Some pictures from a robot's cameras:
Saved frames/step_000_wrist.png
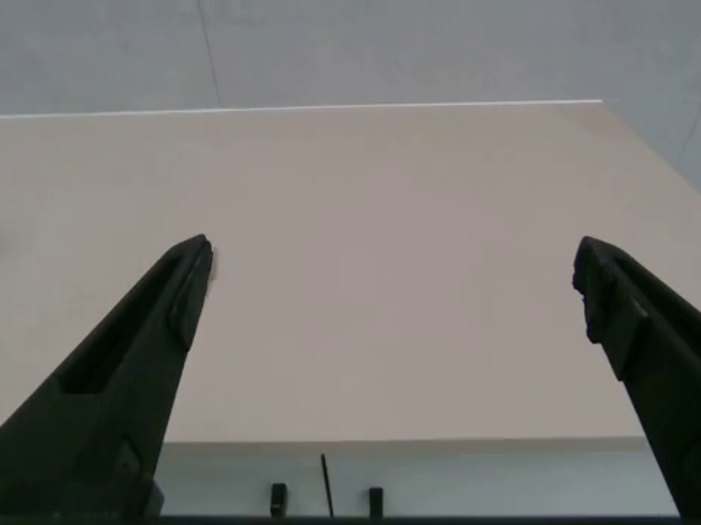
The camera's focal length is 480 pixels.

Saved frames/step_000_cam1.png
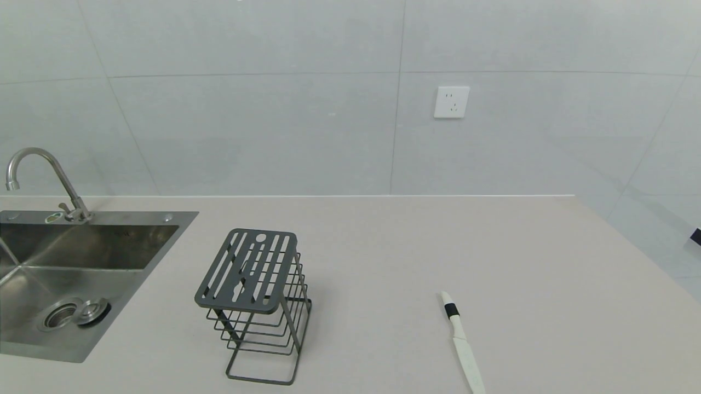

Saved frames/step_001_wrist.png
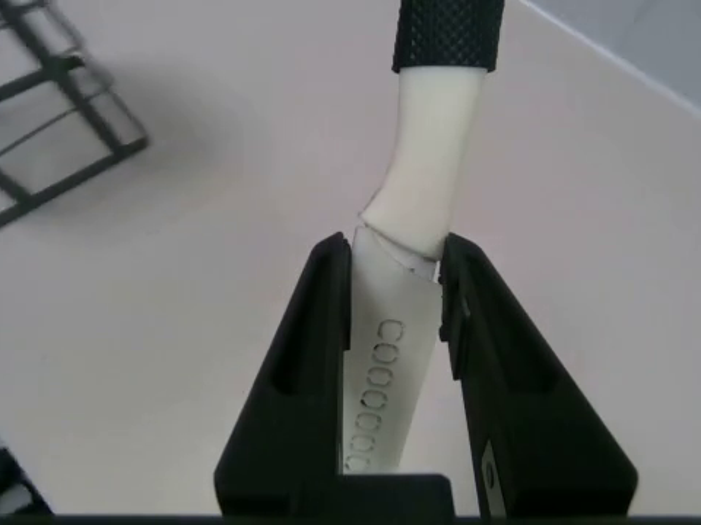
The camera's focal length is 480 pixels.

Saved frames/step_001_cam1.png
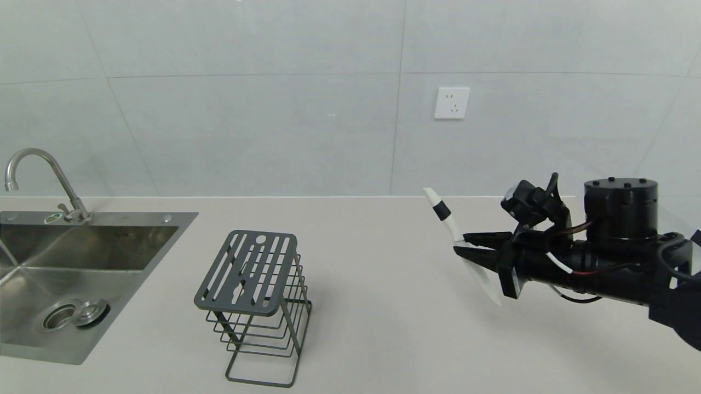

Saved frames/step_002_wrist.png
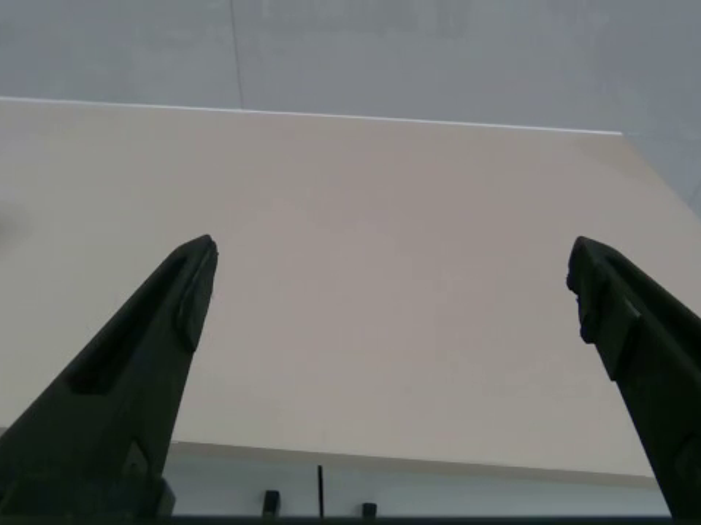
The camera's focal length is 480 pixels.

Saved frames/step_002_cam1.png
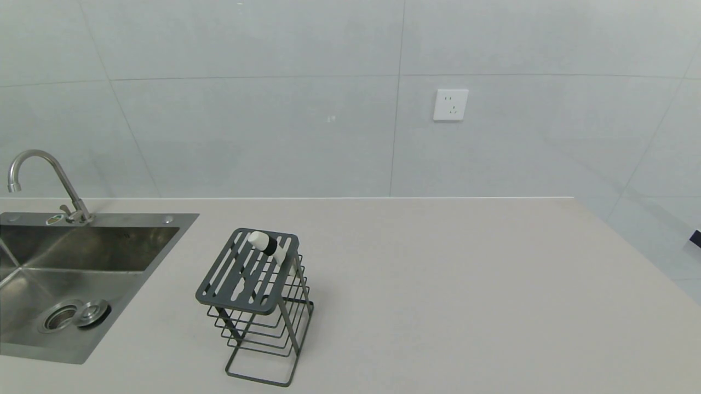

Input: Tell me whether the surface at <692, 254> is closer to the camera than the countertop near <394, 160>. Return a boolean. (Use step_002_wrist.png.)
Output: True
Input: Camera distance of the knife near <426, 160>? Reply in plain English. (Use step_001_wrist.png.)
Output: That's 0.10 m.
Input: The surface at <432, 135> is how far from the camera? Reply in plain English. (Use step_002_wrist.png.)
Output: 0.66 m from the camera.
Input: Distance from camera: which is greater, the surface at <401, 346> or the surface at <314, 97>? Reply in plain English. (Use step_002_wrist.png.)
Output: The surface at <314, 97>, it's more distant.
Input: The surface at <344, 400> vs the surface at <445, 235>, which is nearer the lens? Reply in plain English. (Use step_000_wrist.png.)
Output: The surface at <344, 400>, it seems.
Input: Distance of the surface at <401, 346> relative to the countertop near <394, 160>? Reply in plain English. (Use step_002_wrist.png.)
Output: Straight line: 0.30 m.
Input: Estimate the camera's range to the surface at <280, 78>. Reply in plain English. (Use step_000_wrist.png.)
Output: Around 0.76 m.
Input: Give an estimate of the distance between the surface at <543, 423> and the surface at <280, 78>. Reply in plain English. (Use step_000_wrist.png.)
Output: It's about 0.65 m.
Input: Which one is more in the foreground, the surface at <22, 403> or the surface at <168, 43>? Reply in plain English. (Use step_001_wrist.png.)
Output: Going with the surface at <22, 403>.
